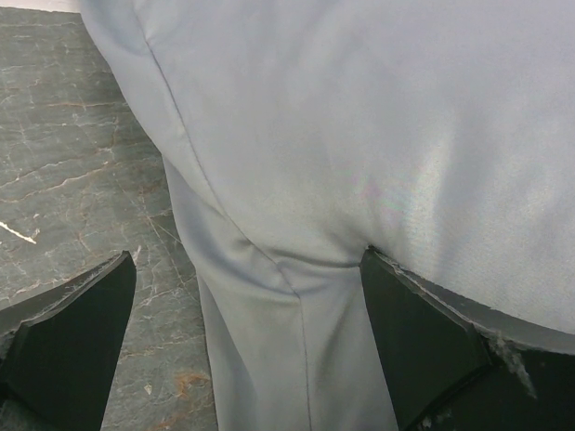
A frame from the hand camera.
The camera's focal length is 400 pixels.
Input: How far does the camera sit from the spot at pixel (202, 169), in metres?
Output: 0.188 metres
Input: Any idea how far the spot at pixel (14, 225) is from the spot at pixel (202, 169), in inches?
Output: 6.1 inches
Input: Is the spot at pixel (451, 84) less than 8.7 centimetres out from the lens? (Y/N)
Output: N
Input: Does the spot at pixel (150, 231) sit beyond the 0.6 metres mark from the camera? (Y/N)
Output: N
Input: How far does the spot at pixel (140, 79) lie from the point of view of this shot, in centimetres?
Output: 22.2 centimetres
